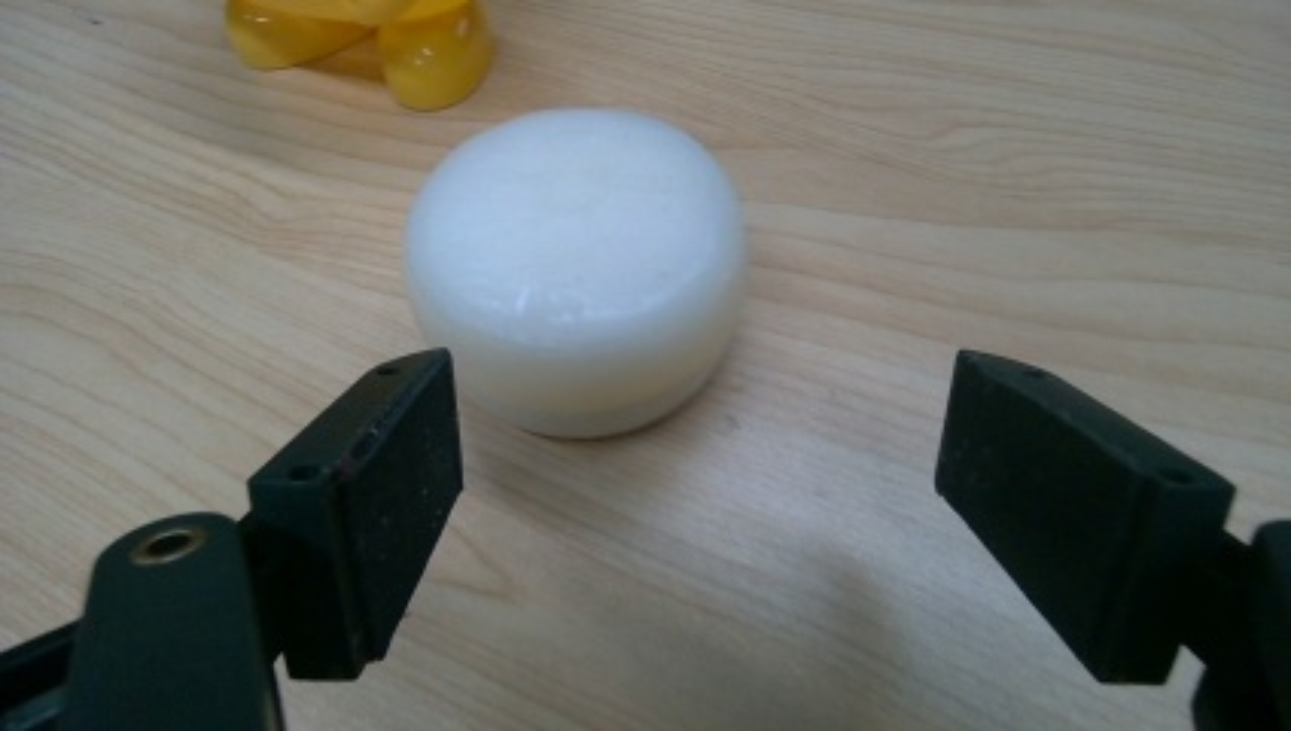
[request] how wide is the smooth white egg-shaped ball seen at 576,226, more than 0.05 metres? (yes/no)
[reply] Yes.
